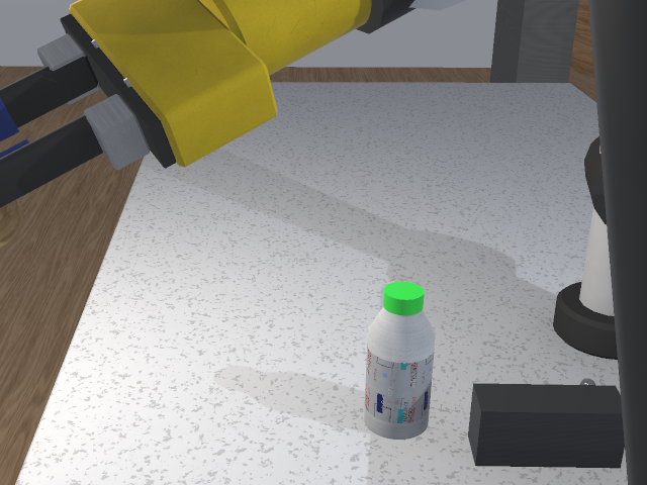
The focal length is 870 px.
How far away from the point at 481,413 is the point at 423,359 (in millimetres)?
58

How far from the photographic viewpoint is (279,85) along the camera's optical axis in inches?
66.93

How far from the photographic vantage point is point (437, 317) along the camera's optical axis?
853 mm

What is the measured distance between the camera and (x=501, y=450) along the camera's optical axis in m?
0.640

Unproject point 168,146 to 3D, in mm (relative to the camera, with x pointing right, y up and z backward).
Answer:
(-64, 40, -358)

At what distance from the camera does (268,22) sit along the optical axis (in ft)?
1.236

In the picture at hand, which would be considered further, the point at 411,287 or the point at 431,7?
the point at 411,287

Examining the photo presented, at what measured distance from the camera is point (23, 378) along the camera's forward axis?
78.90 inches

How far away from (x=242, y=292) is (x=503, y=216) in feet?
1.245

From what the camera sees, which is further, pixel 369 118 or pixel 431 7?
pixel 369 118

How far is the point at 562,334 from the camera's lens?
809mm

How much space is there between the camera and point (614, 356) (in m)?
0.782

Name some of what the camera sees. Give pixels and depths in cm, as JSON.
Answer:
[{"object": "bottle", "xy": [399, 365], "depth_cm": 64.6}, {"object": "block", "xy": [546, 425], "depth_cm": 63.1}]

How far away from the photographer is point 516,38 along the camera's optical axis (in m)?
2.773

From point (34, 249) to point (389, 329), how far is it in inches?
87.12

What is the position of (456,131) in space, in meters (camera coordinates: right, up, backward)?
(0.218, 0.182, -1.433)

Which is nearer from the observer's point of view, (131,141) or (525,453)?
(131,141)

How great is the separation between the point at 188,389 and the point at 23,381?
1.398 metres
